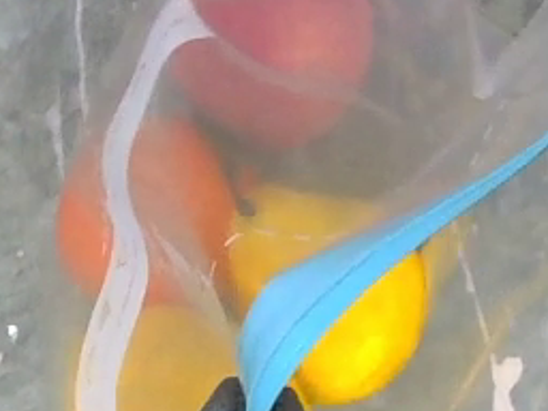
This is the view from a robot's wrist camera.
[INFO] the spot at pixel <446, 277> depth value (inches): 15.5
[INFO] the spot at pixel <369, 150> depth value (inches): 14.6
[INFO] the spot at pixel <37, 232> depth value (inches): 15.4
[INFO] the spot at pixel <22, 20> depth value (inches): 15.3
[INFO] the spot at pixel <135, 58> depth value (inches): 15.3
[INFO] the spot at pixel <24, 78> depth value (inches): 15.3
